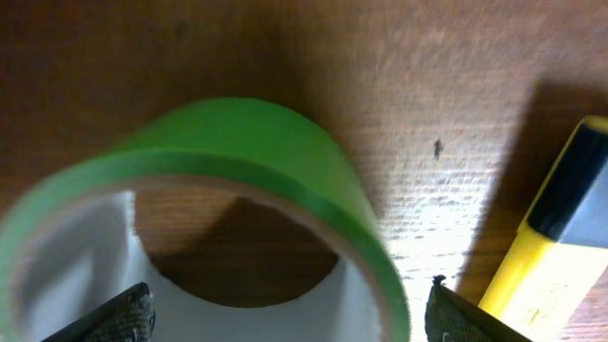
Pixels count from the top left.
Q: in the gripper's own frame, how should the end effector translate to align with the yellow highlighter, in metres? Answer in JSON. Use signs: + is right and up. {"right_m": 0.081, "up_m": 0.011}
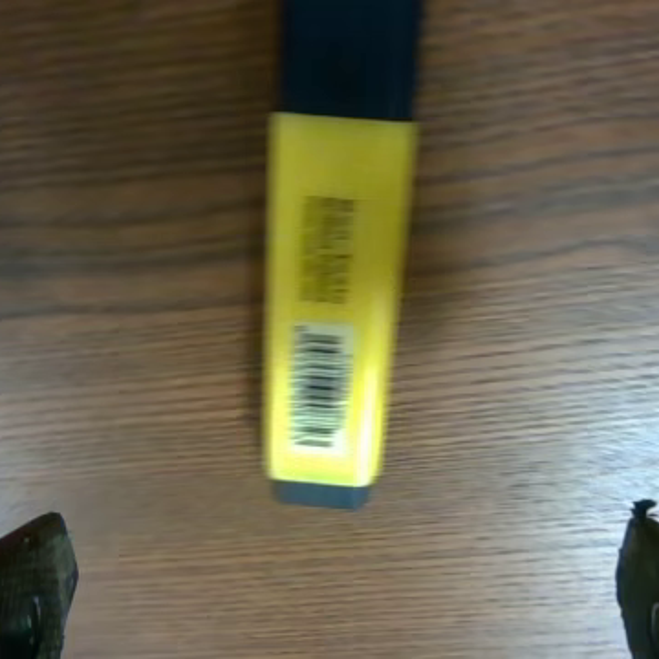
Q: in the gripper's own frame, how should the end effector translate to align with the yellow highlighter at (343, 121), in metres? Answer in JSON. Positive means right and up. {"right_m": -0.001, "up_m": 0.061}
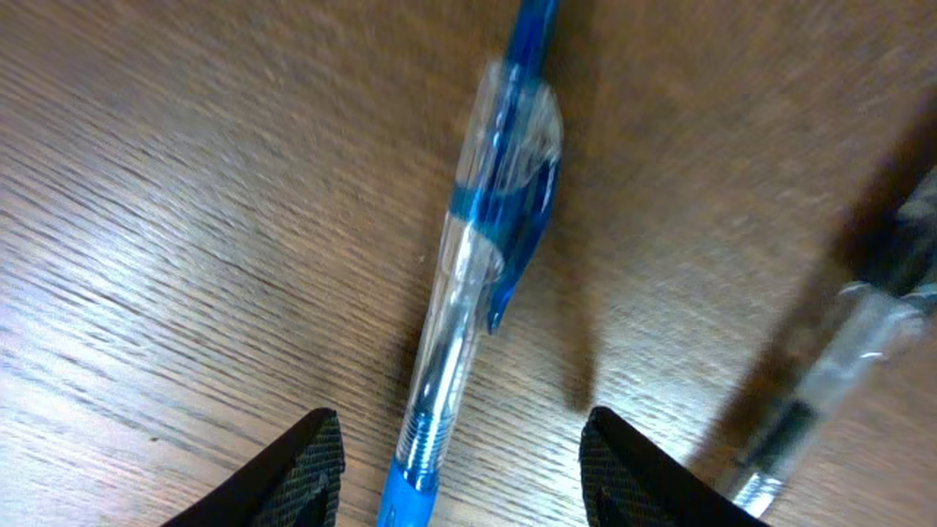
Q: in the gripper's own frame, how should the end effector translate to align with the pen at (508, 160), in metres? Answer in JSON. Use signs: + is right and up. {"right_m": 0.007, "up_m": 0.054}
